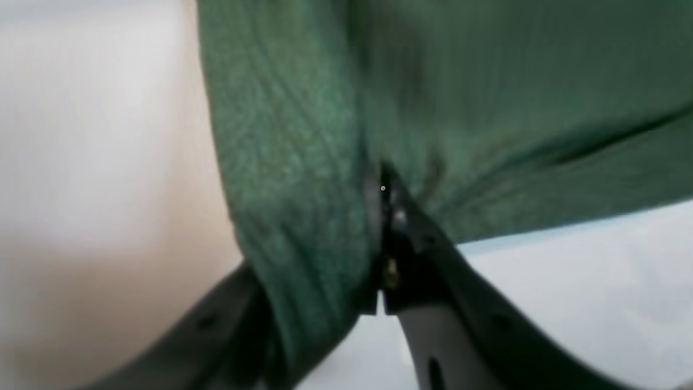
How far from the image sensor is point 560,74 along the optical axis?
0.175 m

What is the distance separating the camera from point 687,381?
0.187m

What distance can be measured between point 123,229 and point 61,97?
0.318ft

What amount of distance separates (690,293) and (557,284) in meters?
0.069

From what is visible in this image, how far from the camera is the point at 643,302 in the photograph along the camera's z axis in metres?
0.188

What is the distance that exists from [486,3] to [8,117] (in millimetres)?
310

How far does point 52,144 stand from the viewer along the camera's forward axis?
0.243 meters

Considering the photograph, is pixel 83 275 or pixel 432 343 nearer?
pixel 432 343

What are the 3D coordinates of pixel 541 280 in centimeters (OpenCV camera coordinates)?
(10.9, 4.8, 19.5)

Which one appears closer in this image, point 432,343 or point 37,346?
point 432,343

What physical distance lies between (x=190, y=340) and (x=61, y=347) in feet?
0.860

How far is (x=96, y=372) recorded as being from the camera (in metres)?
0.242

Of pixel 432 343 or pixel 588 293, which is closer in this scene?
pixel 432 343

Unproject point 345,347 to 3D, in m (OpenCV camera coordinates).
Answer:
(0.000, 0.091, 0.213)

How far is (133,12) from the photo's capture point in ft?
0.749

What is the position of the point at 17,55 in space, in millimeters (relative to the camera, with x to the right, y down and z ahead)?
(-221, -94, 247)

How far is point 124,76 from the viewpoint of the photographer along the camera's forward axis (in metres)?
0.232

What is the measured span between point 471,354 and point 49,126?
29.5 centimetres

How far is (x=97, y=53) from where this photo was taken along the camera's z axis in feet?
0.772

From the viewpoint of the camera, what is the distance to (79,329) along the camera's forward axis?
243 mm

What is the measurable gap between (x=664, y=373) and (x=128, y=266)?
0.325 metres
